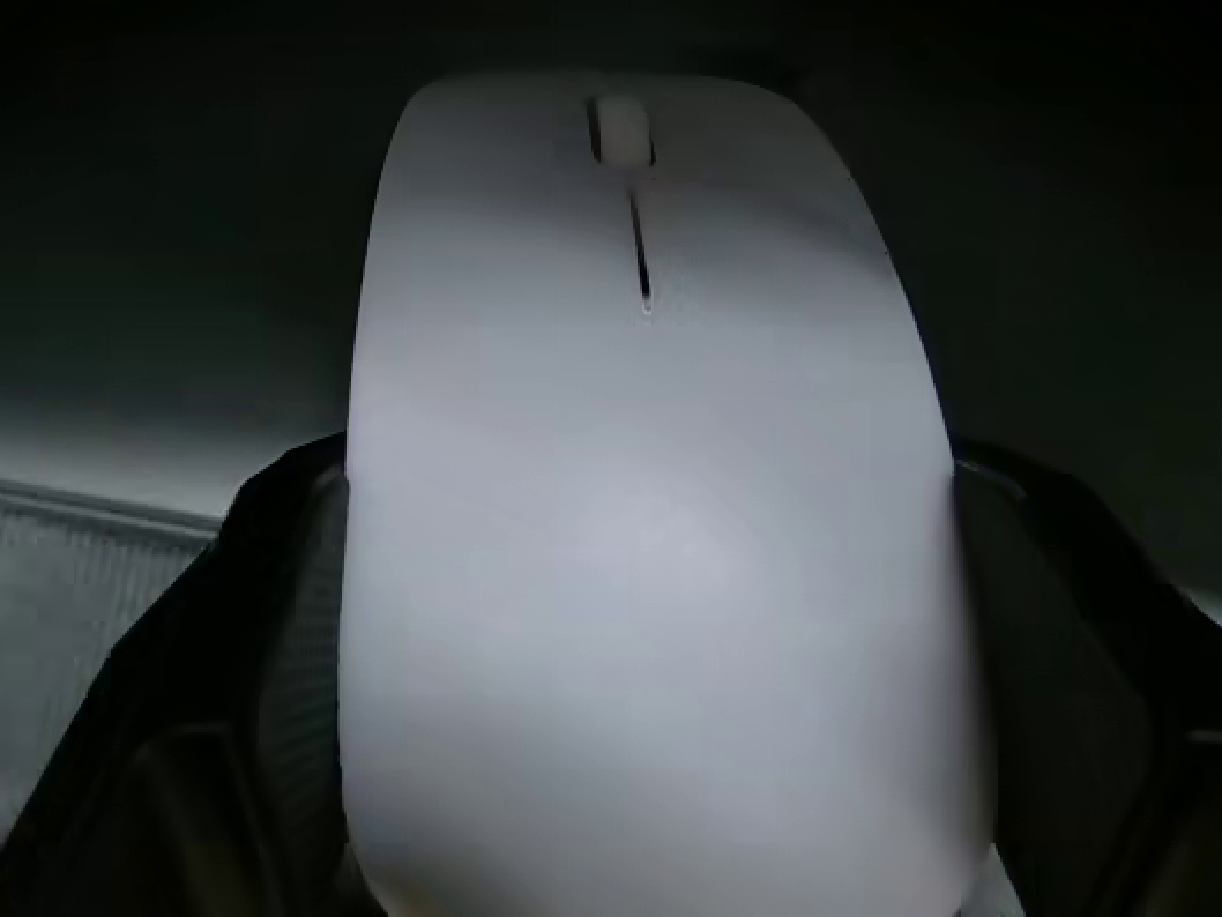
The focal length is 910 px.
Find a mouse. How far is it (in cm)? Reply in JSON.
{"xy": [659, 661], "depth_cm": 7.5}
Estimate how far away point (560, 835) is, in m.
0.071
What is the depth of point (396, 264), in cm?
9.4
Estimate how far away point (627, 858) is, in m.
0.071
